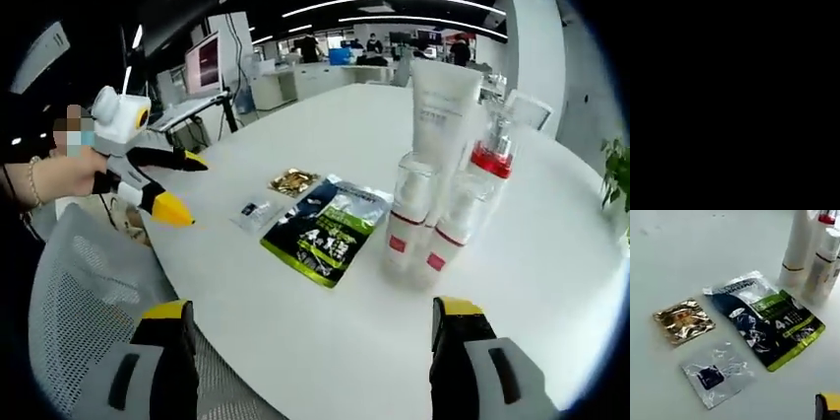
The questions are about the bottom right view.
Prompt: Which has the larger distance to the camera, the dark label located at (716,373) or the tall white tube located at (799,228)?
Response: tall white tube

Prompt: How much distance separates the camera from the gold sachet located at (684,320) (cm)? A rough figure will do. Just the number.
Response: 25

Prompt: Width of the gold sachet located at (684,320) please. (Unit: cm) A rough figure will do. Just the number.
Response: 6

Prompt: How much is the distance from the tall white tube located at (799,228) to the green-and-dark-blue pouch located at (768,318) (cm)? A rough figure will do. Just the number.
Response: 14

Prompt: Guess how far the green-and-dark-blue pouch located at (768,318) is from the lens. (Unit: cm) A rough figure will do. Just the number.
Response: 25

